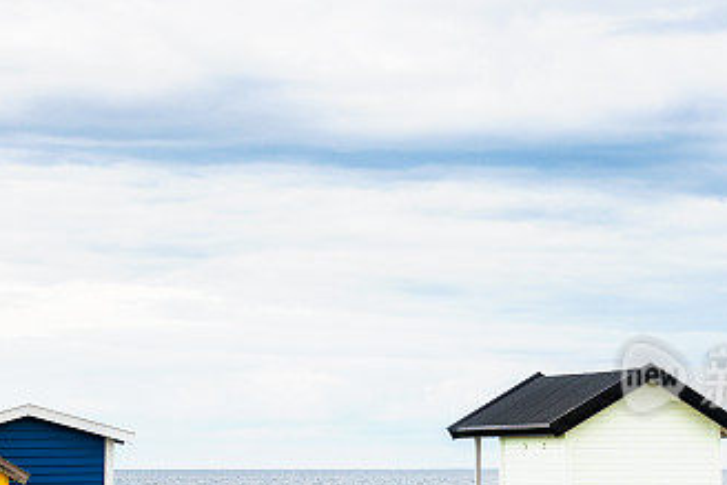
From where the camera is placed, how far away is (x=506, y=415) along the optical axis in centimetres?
3151

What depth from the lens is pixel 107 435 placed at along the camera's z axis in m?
27.5

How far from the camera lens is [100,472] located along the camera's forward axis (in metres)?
27.6

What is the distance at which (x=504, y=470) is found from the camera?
102ft

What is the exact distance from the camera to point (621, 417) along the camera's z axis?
29.6 metres

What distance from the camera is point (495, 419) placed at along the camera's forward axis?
31.6m

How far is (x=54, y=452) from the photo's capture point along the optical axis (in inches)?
1072
